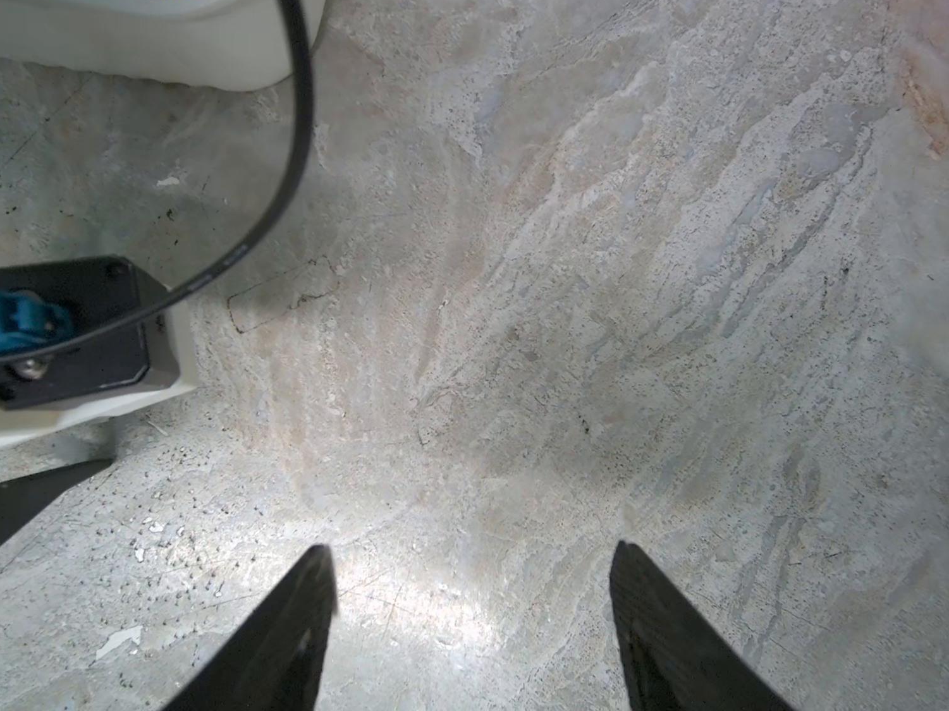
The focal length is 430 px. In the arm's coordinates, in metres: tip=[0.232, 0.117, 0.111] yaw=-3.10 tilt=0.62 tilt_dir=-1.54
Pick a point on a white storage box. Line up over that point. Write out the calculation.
White storage box: pixel (207, 38)
Spot straight below the gripper: (464, 480)
Offset right in the image: about -0.109 m
Offset up in the image: about 0.174 m
Image right, in the arm's axes = (cos(yaw), sin(yaw)) = (cos(-3.10), sin(-3.10)) = (-0.999, -0.042)
Image up, in the arm's axes = (-sin(yaw), cos(yaw)) = (0.042, -0.999)
Move = offset right * image right + offset up * image up = -0.109 * (-0.999, -0.042) + 0.174 * (0.042, -0.999) = (0.116, -0.169) m
New position = tip + move = (0.232, 0.117) + (0.116, -0.169) = (0.348, -0.052) m
Length of the move = sqrt(0.116^2 + (-0.169)^2) = 0.205 m
Lined up before moving (within 0.02 m)? 0.205 >= 0.02, so no
